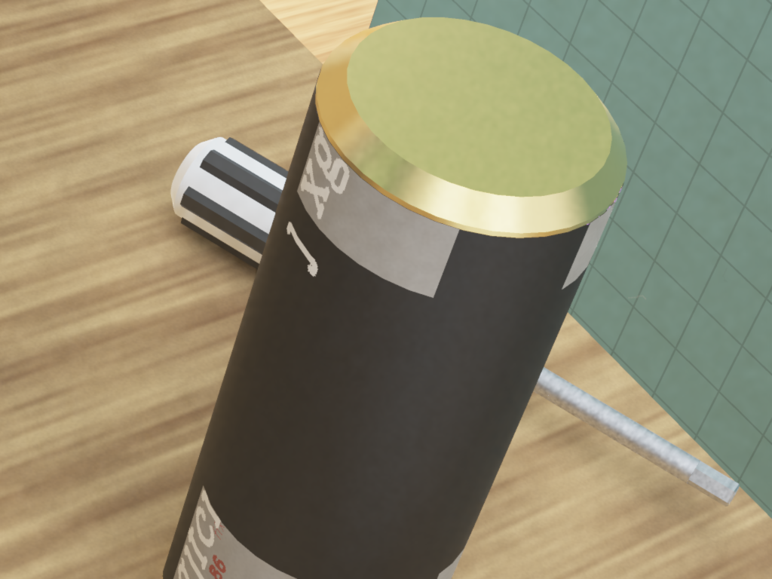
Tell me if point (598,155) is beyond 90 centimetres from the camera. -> nope
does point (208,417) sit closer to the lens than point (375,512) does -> nope
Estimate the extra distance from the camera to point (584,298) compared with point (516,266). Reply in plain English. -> Around 63.0 centimetres deeper.
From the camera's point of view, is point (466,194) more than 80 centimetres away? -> nope
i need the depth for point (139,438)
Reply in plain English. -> 50.6 centimetres or so.
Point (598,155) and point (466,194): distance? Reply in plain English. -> I'd say 2.8 centimetres.
